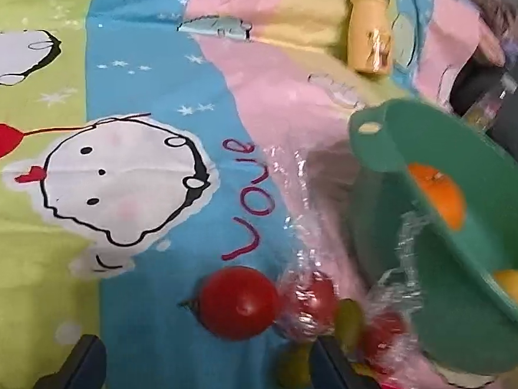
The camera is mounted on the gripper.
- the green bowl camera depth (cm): 13.9
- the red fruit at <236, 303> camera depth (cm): 14.7
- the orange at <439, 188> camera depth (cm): 20.6
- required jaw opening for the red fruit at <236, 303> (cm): 3.4
